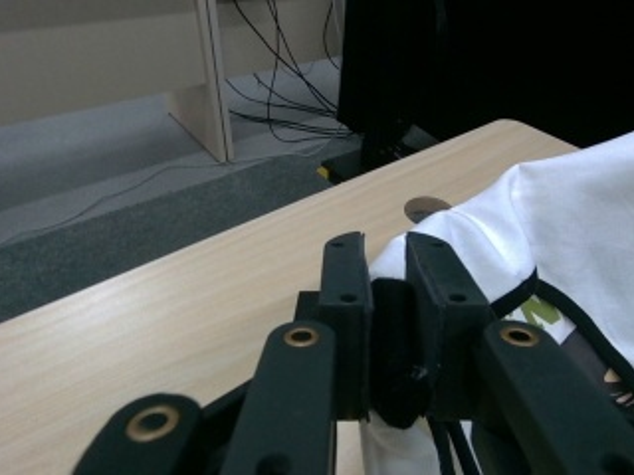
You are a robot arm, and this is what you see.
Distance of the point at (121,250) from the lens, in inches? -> The distance between the lens and the point at (121,250) is 55.2 in.
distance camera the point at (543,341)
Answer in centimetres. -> Along the camera's viewing axis, the point at (543,341) is 6.7 cm out.
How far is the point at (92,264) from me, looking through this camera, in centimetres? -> From the lens, the point at (92,264) is about 135.5 cm away.
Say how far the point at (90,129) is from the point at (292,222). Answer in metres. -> The straight-line distance between the point at (90,129) and the point at (292,222) is 1.855 m.
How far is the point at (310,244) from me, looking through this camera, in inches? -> The point at (310,244) appears at a camera distance of 14.6 in.
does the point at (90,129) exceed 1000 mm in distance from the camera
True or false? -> true
